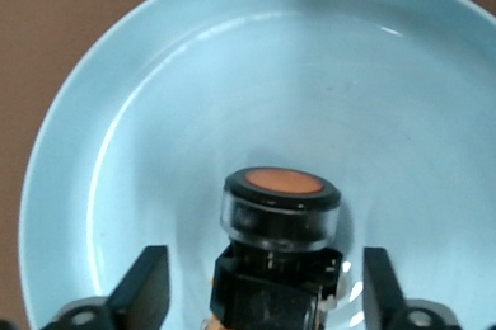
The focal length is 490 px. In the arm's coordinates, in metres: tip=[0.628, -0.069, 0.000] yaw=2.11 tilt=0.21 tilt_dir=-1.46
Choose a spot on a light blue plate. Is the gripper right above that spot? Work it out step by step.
Light blue plate: at (346, 70)
Going straight down, the gripper lands at: (264, 286)
Error right in the picture ≈ 0.030 m
Error up in the picture ≈ 0.071 m
Picture right, in the arm's axes = (cos(yaw), sin(yaw)) = (cos(2.11), sin(2.11)) = (-0.513, 0.858)
Picture up, in the arm's axes = (-sin(yaw), cos(yaw)) = (-0.858, -0.513)
Move = error right × picture right + error up × picture up = 0.030 × (-0.513, 0.858) + 0.071 × (-0.858, -0.513) = (-0.076, -0.011) m
Goal = tip + move = (0.628, -0.069) + (-0.076, -0.011) = (0.552, -0.080) m
Distance to move = √((-0.076)² + (-0.011)²) = 0.077 m
Lined up (within 0.02 m)? 0.077 ≥ 0.02, so no
